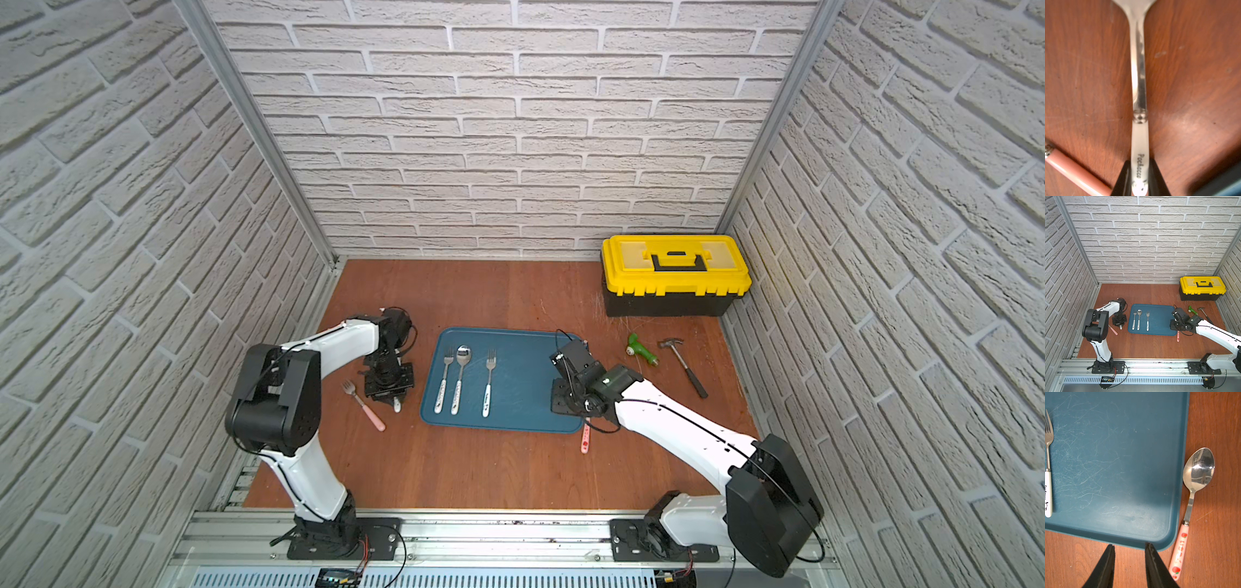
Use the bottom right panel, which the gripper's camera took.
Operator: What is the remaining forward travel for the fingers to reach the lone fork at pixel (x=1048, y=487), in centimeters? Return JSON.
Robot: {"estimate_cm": 11.6}
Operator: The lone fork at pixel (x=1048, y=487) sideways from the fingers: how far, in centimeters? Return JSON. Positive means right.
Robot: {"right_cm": -15.2}
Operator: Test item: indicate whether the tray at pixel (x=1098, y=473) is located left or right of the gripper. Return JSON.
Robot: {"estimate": "left"}
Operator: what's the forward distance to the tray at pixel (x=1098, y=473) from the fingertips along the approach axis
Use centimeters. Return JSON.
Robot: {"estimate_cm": 11.1}
